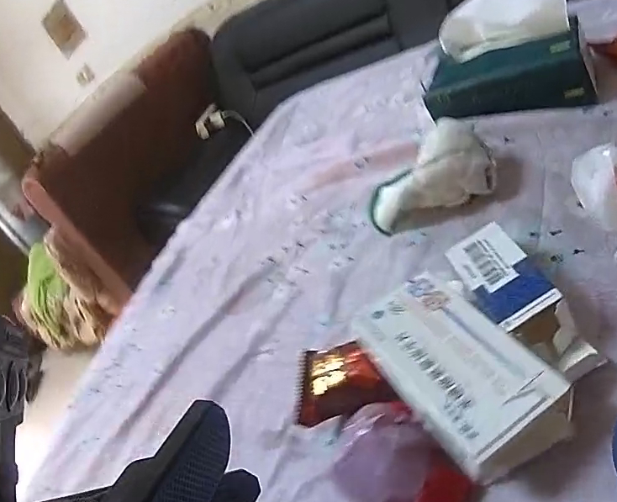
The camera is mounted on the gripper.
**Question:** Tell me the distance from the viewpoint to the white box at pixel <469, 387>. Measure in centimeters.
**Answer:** 20.9

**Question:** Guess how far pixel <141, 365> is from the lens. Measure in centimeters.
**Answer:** 48.8

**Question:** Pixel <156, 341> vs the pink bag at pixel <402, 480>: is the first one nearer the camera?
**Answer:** No

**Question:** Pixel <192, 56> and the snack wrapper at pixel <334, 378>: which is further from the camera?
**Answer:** pixel <192, 56>

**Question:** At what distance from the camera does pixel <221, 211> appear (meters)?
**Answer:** 0.644

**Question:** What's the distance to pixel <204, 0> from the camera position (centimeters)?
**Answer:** 205.7

